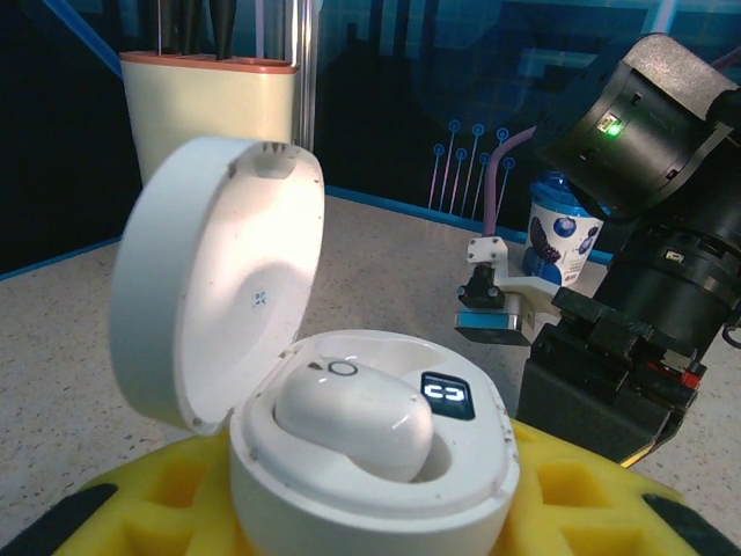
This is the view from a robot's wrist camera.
When the charging case at (217,261) is moved to the earbud, does it go right or left in the photo? right
Considering only the image's vertical axis, to reach the charging case at (217,261), which way does the earbud need to move? up
